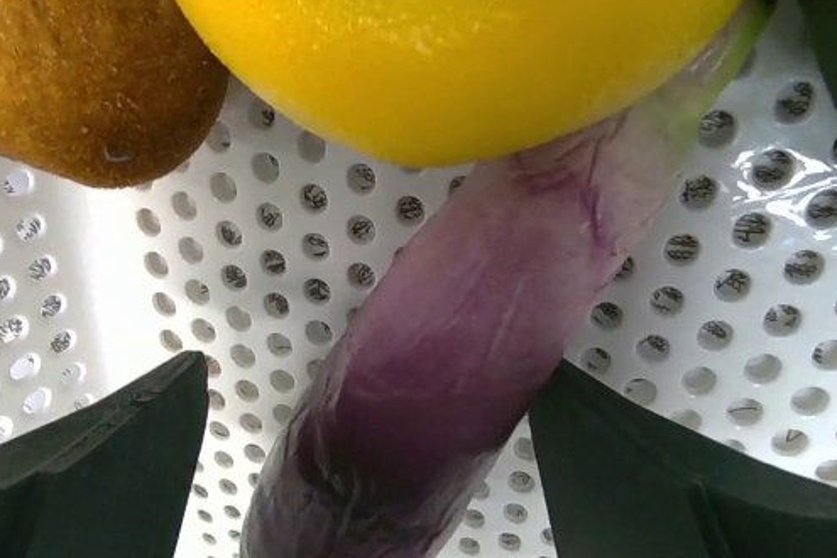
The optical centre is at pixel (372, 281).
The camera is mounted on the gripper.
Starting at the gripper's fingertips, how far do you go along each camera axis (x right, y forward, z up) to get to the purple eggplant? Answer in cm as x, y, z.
(0.6, -4.4, -0.4)

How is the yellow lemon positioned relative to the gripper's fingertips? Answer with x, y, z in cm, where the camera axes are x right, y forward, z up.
(0.7, -8.5, 4.5)

